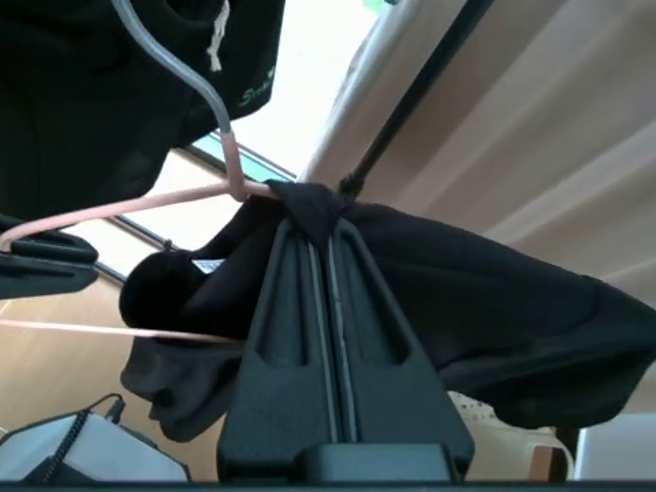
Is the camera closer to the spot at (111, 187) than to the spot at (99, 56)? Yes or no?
no
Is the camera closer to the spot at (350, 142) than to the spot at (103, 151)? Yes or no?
no
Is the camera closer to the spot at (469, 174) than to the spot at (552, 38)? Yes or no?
no
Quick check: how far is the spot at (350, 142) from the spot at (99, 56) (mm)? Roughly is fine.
554 millimetres
